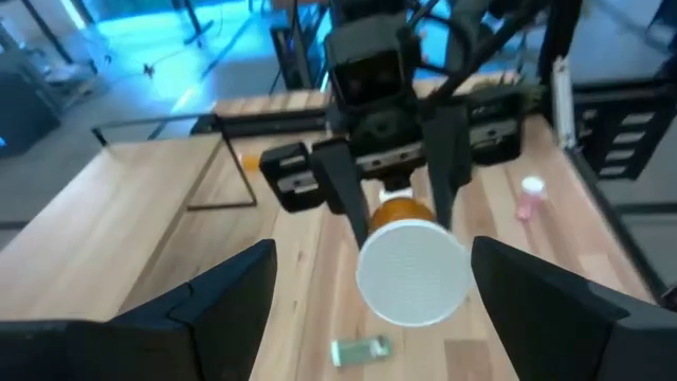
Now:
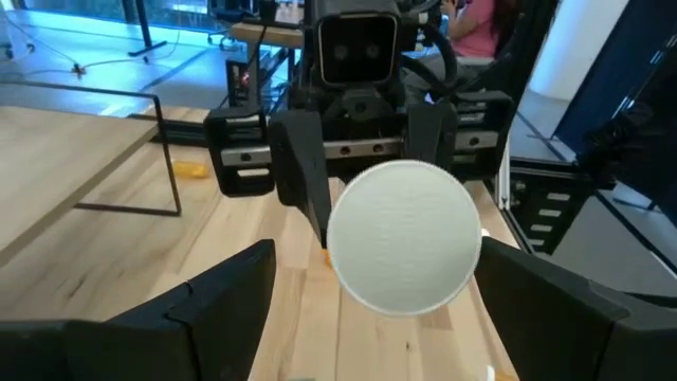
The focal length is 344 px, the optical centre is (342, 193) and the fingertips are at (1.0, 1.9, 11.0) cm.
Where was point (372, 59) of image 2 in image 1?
[385, 82]
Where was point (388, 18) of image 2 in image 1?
[391, 50]
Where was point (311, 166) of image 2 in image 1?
[347, 192]
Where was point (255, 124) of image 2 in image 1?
[300, 160]
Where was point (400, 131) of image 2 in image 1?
[421, 139]
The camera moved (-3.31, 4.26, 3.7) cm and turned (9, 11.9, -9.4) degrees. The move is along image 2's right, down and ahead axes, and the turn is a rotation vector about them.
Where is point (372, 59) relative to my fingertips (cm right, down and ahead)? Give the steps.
In image 1: (385, 82)
Lens distortion: small
With the camera's turn undone = (385, 82) rotated by (-9, -11.9, 9.4) degrees = (326, 142)
Shift in y = 142 - 59 = 83 px
Pixels from centre = 142 - 193 = -51 px
Depth = (focal length * move down - pixels from centre * move ahead) / shift = (344 * 4.26 - (-51) * 3.7) / 83 = (1465.44 - (-188.7)) / 83 = 1654.14 / 83 = 19.9 cm
Right of the camera = (x - centre x) * depth / focal length = (372 - 342) * 19.9 / 344 = 1.7 cm
Down from the camera = (y - centre y) * depth / focal length = (59 - 193) * 19.9 / 344 = -7.8 cm
Offset = (right, down, depth) - fingertips = (1.7, -7.8, 19.9) - (1.0, 1.9, 11.0) = (0.7, -9.7, 8.9) cm
Between the fingers? no
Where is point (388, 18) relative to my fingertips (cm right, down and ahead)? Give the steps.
In image 1: (391, 50)
Lens distortion: small
With the camera's turn undone = (391, 50) rotated by (-9, -11.9, 9.4) degrees = (336, 115)
Shift in y = 115 - 18 = 97 px
Pixels from centre = 115 - 193 = -78 px
Depth = (focal length * move down - pixels from centre * move ahead) / shift = (344 * 4.26 - (-78) * 3.7) / 97 = (1465.44 - (-288.6)) / 97 = 1754.04 / 97 = 18.1 cm
Right of the camera = (x - centre x) * depth / focal length = (388 - 342) * 18.1 / 344 = 2.4 cm
Down from the camera = (y - centre y) * depth / focal length = (18 - 193) * 18.1 / 344 = -9.2 cm
Offset = (right, down, depth) - fingertips = (2.4, -9.2, 18.1) - (1.0, 1.9, 11.0) = (1.4, -11.1, 7.1) cm
Between the fingers? no
